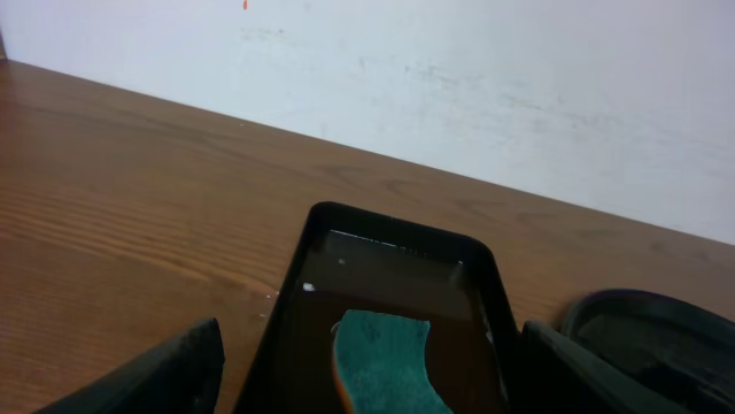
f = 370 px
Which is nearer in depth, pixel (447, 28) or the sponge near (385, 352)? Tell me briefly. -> the sponge near (385, 352)
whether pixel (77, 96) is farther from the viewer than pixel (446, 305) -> yep
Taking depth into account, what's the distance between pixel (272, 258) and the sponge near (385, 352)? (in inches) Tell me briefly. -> 5.8 in
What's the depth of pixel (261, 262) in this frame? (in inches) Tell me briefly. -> It's 13.4 in away.
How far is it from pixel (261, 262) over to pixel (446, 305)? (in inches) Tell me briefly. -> ~6.9 in
